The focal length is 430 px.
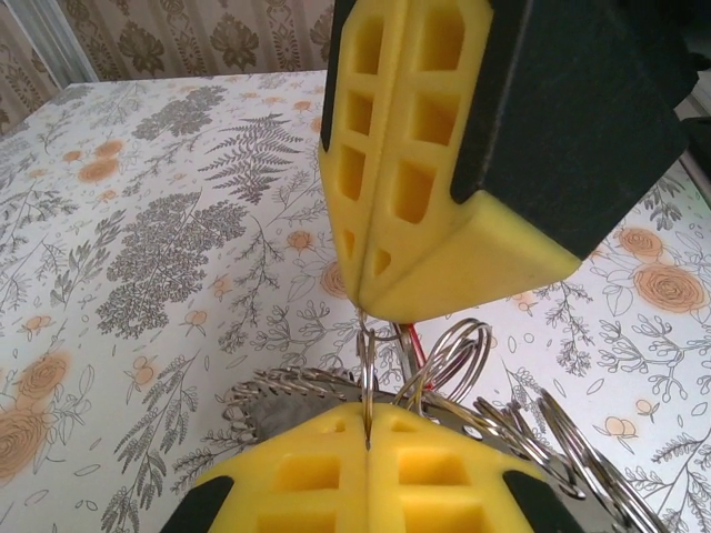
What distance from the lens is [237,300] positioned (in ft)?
0.972

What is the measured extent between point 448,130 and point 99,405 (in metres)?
0.264

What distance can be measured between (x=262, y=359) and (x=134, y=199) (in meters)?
0.228

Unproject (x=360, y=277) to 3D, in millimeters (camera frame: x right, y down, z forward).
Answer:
(0, 2, 88)

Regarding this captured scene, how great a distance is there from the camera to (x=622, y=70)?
0.065 metres

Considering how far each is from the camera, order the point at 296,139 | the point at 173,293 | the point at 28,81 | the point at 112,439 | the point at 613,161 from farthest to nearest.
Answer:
the point at 28,81
the point at 296,139
the point at 173,293
the point at 112,439
the point at 613,161

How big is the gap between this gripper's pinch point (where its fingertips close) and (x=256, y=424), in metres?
0.154

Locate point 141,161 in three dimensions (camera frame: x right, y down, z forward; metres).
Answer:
(-0.222, -0.108, 0.438)

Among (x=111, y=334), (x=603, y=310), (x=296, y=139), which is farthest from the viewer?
(x=296, y=139)

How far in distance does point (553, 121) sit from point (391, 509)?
0.058m

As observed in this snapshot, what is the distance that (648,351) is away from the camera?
0.786 feet

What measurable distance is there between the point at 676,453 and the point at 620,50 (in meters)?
0.215

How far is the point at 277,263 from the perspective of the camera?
0.316 meters

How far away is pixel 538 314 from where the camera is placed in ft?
0.865

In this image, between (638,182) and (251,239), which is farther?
(251,239)

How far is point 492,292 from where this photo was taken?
0.273 ft

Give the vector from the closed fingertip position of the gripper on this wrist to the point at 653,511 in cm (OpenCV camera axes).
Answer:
(12.6, 7.2, 9.3)

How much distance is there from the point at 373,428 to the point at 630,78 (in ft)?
0.234

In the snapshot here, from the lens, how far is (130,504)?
0.693ft

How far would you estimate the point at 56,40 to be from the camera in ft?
1.971

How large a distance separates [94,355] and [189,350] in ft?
0.207

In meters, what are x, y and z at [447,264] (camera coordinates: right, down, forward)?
(0.015, 0.000, 0.072)

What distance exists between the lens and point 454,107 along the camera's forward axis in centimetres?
6.6

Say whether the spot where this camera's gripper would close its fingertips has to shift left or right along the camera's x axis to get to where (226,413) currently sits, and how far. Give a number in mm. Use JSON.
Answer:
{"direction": "left", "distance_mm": 74}

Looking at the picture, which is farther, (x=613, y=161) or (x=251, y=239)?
(x=251, y=239)

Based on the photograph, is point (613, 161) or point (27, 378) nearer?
point (613, 161)

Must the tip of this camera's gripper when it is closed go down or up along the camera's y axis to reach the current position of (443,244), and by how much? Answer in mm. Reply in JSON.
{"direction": "up", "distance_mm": 38}
